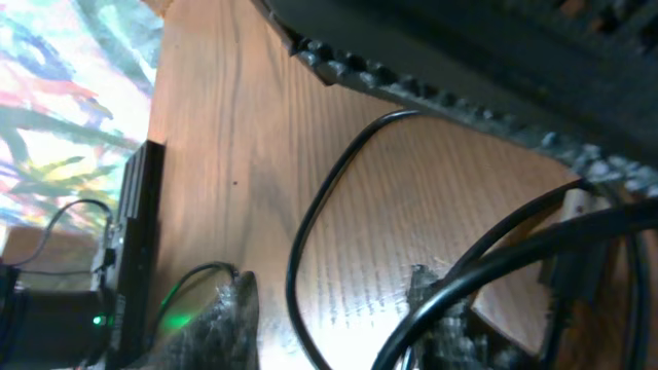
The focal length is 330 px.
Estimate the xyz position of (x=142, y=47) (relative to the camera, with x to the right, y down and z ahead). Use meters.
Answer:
(-0.395, -0.292, 0.711)

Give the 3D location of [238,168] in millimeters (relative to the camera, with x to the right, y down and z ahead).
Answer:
(-72, -13, 274)

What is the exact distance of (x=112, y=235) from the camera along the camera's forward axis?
0.34 metres

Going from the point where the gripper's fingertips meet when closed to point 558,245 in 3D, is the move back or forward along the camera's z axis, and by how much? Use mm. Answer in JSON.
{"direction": "back", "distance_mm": 30}

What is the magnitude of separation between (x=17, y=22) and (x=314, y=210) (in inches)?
31.16

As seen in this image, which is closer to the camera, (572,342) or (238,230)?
(572,342)

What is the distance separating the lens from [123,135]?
90.7 centimetres

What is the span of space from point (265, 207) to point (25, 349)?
0.680 ft

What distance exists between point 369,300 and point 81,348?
0.25 meters

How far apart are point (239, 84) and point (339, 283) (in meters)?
0.23

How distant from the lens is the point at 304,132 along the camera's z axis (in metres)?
0.23

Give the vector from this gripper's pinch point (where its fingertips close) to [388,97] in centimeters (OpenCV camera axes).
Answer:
(1.3, -5.2, -2.8)

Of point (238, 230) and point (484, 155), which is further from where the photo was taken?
point (238, 230)

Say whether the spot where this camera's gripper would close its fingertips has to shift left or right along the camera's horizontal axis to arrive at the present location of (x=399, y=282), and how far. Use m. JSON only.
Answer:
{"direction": "right", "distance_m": 0.033}

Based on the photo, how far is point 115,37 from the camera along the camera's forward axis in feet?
2.25

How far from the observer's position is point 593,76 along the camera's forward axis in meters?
0.04

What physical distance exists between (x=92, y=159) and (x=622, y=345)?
1.17 m

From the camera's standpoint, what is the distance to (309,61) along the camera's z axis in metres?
0.07

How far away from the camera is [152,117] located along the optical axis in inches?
18.61

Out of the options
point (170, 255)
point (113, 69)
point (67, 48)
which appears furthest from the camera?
point (113, 69)

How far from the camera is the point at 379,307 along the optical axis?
15.3cm

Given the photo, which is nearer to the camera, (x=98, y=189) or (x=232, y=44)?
(x=232, y=44)

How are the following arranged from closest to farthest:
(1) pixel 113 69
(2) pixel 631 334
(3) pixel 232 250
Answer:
(2) pixel 631 334 < (3) pixel 232 250 < (1) pixel 113 69

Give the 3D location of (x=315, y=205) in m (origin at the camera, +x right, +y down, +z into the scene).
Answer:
(-0.006, 0.013, 0.199)

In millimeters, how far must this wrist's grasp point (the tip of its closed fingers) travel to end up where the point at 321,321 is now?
86

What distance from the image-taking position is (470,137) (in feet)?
0.49

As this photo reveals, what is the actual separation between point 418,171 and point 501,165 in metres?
0.04
